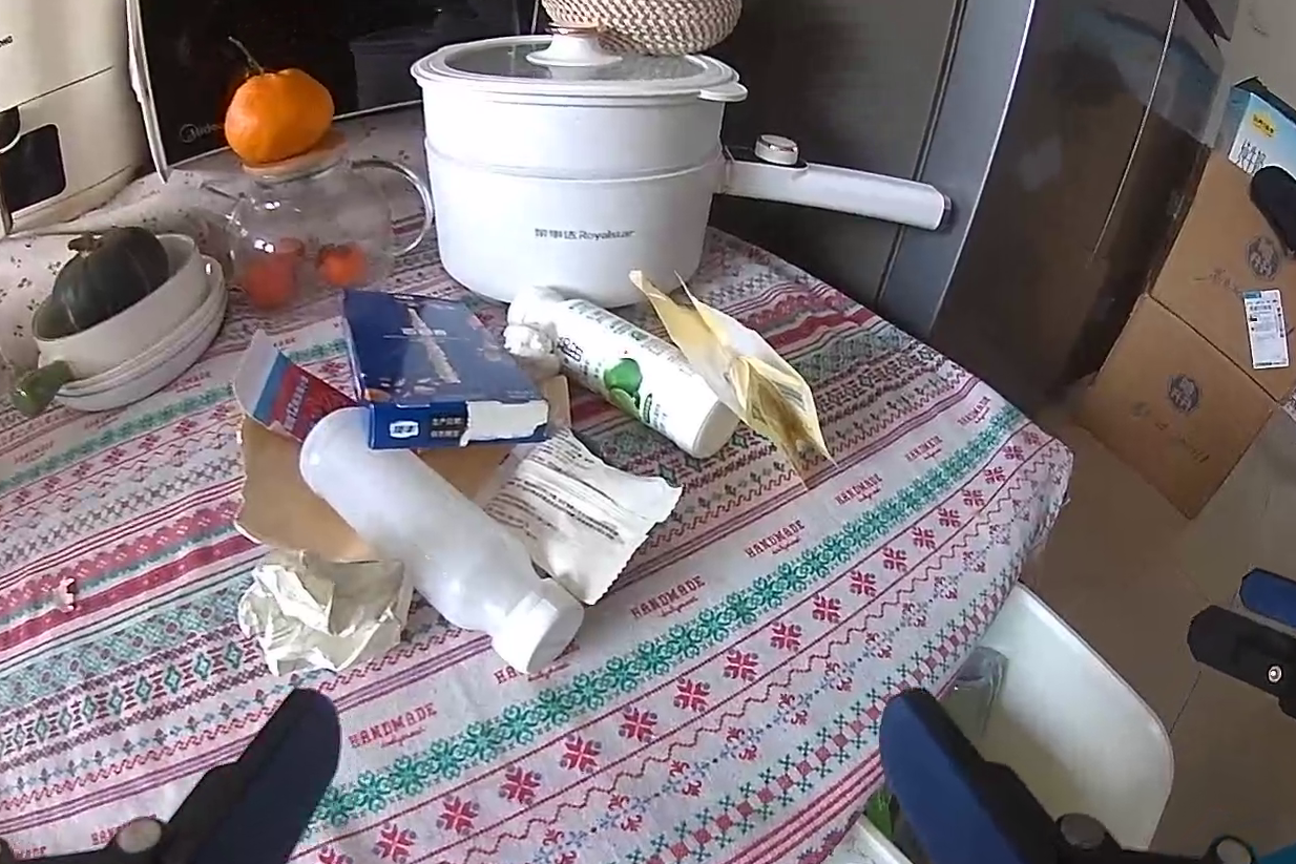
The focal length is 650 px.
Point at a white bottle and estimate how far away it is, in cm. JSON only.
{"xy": [447, 548], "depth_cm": 27.0}
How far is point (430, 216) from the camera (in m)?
0.443
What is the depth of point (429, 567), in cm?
26.9
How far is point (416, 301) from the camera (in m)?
0.412
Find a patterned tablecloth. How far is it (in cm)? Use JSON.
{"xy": [531, 800], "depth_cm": 24.0}
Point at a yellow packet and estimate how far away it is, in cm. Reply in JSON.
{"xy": [741, 370], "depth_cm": 30.1}
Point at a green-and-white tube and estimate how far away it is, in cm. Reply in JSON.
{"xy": [647, 370], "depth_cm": 35.4}
